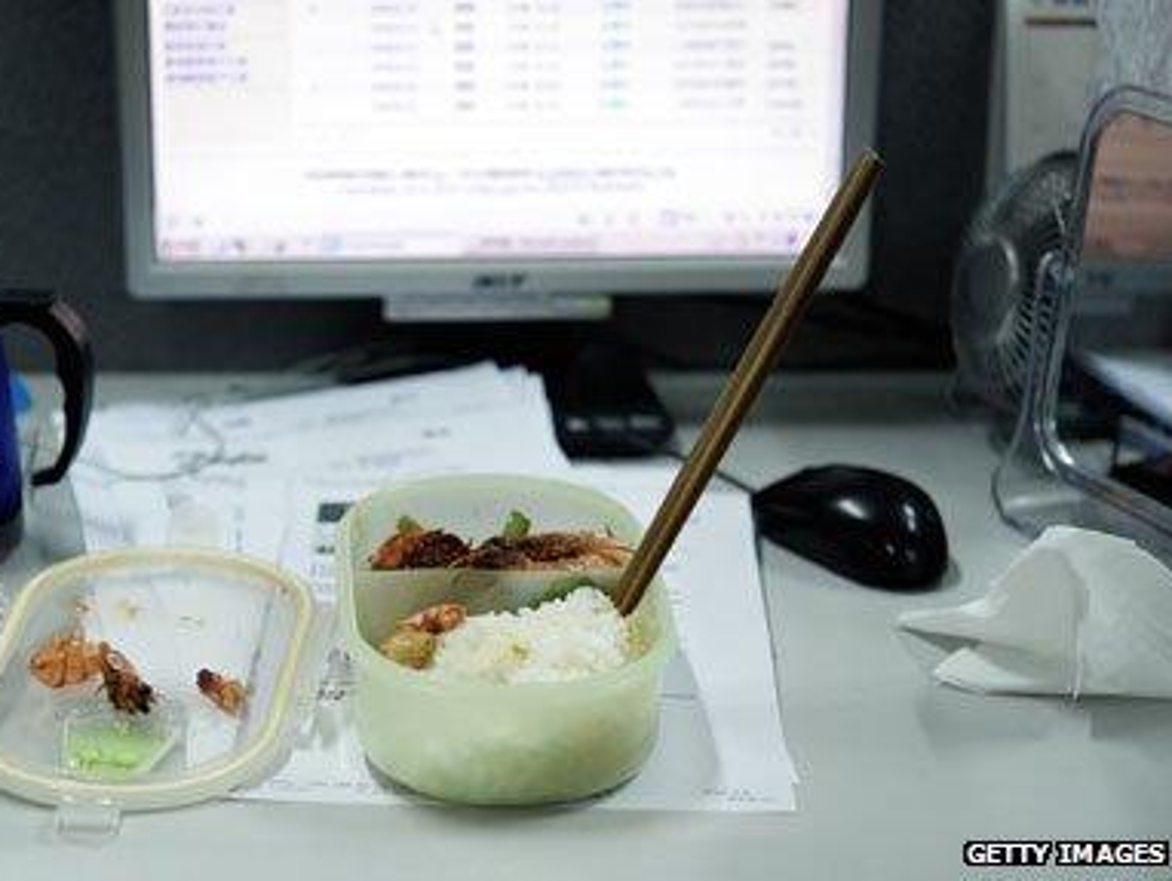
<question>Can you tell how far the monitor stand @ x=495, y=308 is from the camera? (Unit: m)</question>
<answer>1.52</answer>
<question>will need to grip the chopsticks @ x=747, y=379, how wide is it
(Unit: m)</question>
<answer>0.01</answer>
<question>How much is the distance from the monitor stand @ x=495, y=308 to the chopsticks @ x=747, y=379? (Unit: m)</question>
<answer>0.36</answer>
